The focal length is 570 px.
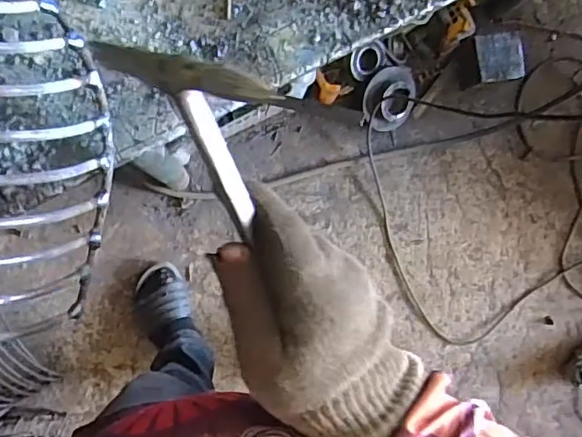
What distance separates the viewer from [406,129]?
49.10 inches

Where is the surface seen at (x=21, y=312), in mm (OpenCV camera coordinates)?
(-554, 193, 1183)

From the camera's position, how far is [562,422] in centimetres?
133.2

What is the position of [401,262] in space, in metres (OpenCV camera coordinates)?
(0.243, 0.096, 1.267)

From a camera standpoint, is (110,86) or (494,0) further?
(494,0)

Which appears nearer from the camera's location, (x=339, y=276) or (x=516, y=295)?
(x=339, y=276)

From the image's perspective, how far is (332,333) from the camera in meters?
0.27

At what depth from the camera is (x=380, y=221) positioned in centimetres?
125.6

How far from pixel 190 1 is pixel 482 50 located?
0.96 metres

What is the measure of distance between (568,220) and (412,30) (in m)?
0.55

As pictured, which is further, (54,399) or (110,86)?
(54,399)

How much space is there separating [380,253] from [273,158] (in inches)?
12.36

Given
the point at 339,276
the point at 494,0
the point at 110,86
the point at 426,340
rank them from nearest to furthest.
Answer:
1. the point at 339,276
2. the point at 110,86
3. the point at 494,0
4. the point at 426,340

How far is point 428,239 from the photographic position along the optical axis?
1.27 m

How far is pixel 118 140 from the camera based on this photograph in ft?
1.09

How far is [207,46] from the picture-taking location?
0.34m

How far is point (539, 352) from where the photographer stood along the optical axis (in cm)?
129.4

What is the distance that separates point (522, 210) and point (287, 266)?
1.12m

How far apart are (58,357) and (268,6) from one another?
3.470ft

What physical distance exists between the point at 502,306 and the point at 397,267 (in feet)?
0.83

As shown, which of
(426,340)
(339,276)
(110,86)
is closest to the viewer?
(339,276)

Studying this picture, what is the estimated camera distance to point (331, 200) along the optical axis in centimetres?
124.7

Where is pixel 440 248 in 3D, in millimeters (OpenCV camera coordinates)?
(331, 67, 1273)
